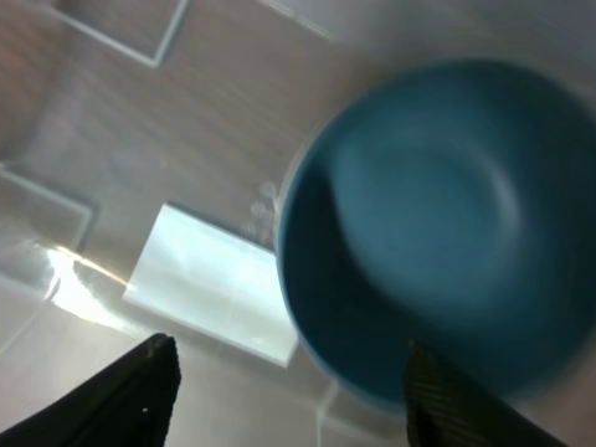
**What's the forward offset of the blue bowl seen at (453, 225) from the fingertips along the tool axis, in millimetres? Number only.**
148

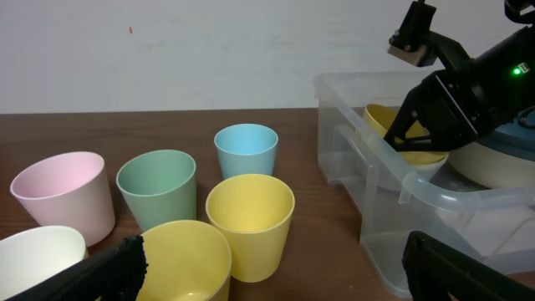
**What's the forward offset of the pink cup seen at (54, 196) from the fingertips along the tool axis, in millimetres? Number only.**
129

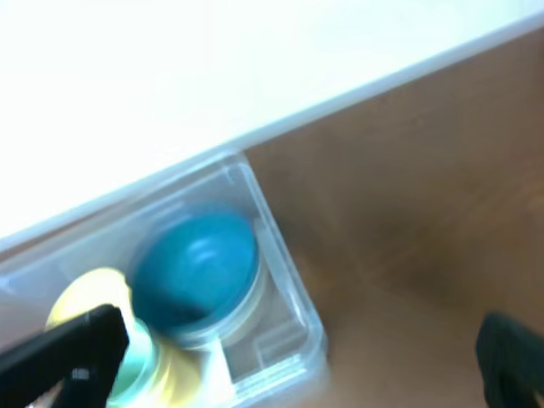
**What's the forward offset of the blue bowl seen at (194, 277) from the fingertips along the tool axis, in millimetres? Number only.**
337

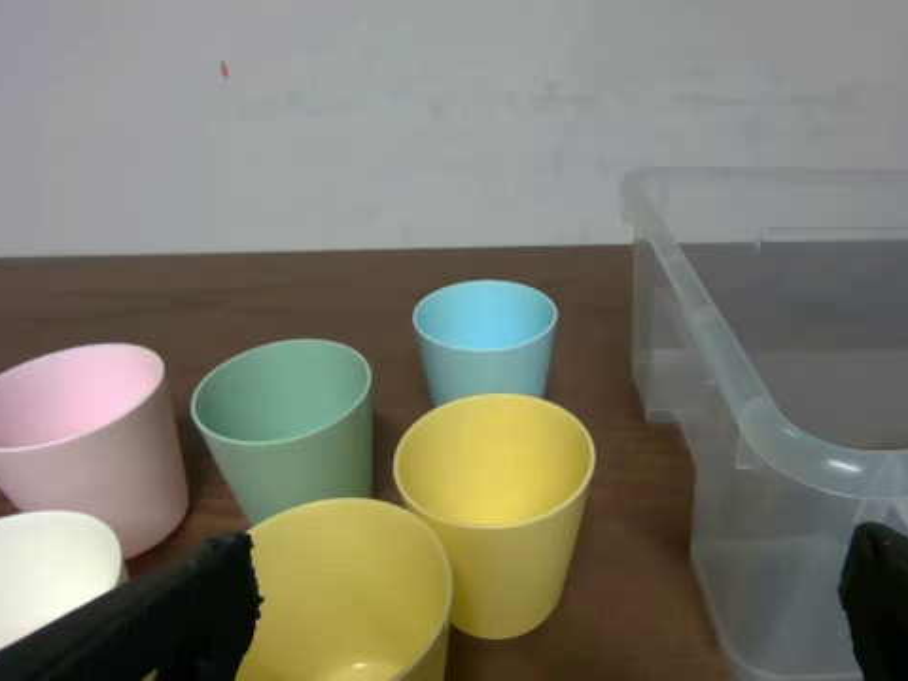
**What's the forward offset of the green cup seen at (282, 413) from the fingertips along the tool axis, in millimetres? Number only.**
194

